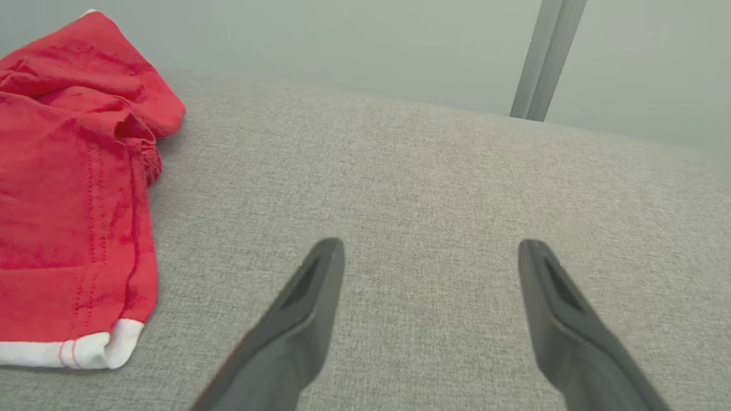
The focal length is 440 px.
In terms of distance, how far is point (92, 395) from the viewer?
17.8 centimetres

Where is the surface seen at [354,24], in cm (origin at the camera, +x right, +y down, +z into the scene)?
(-1.6, -29.0, 72.0)

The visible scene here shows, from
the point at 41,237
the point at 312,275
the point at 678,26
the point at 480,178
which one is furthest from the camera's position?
the point at 678,26

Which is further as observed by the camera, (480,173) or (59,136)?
(480,173)

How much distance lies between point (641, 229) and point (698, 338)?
0.094 m

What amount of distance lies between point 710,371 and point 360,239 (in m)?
0.198

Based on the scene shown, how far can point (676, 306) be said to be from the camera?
227mm

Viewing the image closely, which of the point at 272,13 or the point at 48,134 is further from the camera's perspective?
the point at 272,13

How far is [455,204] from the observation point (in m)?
0.290

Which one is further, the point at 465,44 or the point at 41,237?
the point at 465,44

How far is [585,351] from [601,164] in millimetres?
349

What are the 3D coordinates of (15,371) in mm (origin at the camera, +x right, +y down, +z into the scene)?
(-141, 68, 184)

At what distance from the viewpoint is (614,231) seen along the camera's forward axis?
0.280 meters

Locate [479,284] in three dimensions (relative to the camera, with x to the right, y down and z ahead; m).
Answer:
(0.063, 0.043, 0.233)

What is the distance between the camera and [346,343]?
0.201 m

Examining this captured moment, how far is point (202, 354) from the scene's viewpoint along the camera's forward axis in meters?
0.194

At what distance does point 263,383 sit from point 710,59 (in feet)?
2.946

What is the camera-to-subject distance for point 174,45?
0.778 meters

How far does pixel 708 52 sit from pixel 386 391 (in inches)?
32.33

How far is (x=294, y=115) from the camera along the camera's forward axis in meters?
0.387

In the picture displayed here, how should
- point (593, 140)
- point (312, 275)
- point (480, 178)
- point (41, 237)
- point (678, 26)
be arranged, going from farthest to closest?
point (678, 26) → point (593, 140) → point (480, 178) → point (41, 237) → point (312, 275)

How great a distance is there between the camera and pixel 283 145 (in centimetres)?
33.8

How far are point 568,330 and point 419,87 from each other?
72.9cm
